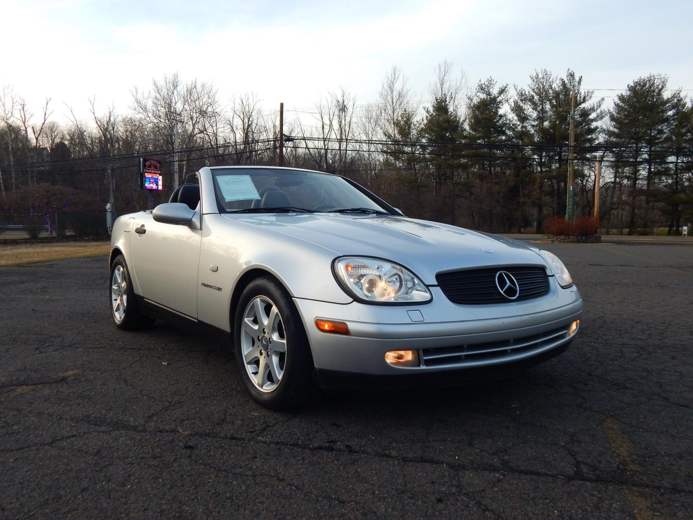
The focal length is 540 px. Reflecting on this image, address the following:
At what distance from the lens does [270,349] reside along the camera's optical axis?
295 centimetres

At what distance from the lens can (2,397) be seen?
3247mm

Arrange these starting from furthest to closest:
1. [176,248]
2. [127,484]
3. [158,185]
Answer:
[158,185] > [176,248] > [127,484]

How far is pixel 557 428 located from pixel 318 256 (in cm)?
150

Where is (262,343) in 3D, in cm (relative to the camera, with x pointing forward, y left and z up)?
(302, 47, -47)

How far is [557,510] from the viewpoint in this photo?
196cm

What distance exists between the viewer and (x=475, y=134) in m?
45.4

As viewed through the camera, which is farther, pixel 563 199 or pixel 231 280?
pixel 563 199

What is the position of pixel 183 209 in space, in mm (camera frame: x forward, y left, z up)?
(3808, 1150, 356)

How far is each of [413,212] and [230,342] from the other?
40938mm

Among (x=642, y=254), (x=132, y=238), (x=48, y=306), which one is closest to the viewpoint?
(x=132, y=238)

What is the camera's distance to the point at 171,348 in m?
4.42

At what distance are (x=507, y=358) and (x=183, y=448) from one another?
165 cm

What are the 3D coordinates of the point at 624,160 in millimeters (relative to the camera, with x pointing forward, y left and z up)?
(43358, -22491, 8066)

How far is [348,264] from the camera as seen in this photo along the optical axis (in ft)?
8.82

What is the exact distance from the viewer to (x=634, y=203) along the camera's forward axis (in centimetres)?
4834

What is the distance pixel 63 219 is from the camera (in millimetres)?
29778

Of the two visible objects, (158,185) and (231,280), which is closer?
(231,280)

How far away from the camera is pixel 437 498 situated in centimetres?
206

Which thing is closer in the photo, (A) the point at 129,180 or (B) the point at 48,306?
(B) the point at 48,306

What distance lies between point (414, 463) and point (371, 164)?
1633 inches

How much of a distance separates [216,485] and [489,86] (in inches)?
1889

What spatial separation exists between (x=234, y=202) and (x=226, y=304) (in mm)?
917
